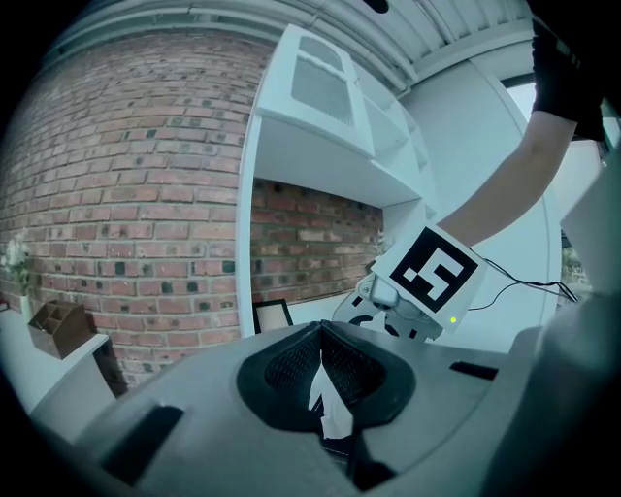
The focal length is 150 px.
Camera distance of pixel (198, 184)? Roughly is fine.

15 inches

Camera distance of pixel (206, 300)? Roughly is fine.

15 inches

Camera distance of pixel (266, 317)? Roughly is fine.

15 inches

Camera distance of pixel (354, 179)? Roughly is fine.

18 inches

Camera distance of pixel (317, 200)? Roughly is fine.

24 inches

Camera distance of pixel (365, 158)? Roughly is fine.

13 inches

